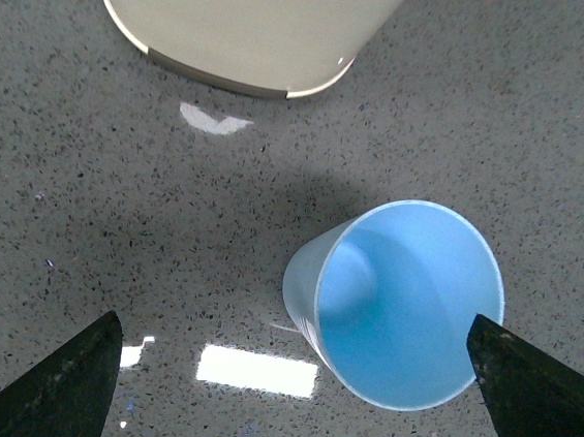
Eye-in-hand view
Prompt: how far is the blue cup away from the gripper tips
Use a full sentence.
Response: Right now, the blue cup is 13.7 cm from the gripper tips.

